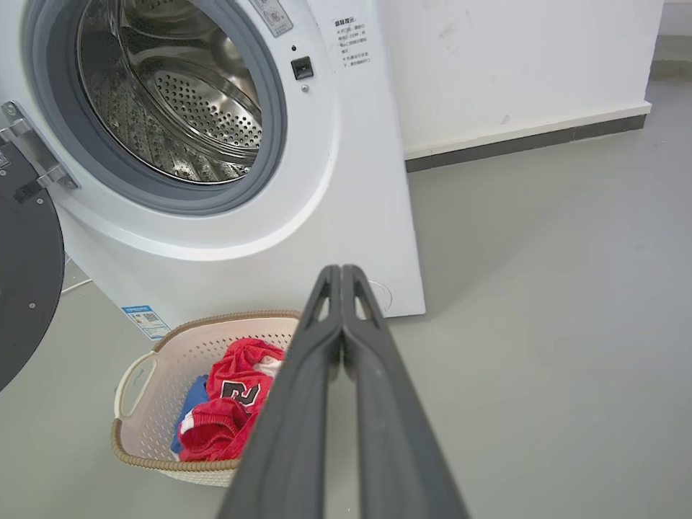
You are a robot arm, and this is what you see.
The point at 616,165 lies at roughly 91.4 centimetres from the camera.
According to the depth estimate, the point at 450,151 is 105.8 centimetres from the camera.
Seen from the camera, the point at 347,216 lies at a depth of 52.7 centimetres.
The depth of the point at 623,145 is 96.6 centimetres.
